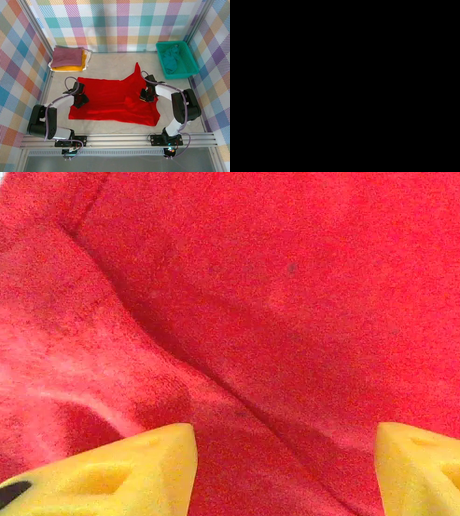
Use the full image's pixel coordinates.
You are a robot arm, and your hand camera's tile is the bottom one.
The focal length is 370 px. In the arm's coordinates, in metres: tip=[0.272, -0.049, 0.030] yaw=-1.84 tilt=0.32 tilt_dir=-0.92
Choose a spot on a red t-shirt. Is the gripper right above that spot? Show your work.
Red t-shirt: pixel (362, 247)
Going straight down, the gripper lands at: (279, 428)
Error right in the image ~ 0.021 m
Error up in the image ~ 0.048 m
Image right, in the arm's axes = (cos(yaw), sin(yaw)) = (cos(-1.84), sin(-1.84)) = (-0.266, -0.964)
Image up, in the arm's axes = (-sin(yaw), cos(yaw)) = (0.964, -0.266)
Move = error right * image right + error up * image up = 0.021 * (-0.266, -0.964) + 0.048 * (0.964, -0.266) = (0.041, -0.033) m
New position = tip + move = (0.272, -0.049) + (0.041, -0.033) = (0.313, -0.082) m
Distance to move = sqrt(0.041**2 + (-0.033)**2) = 0.053 m
Lined up (within 0.02 m)? 0.053 >= 0.02, so no
